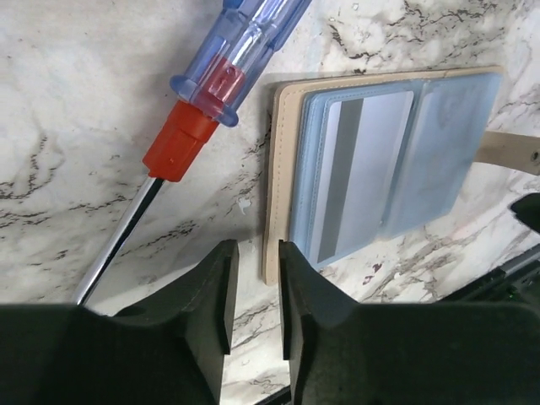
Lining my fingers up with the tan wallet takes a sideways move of 14.7 centimeters right.
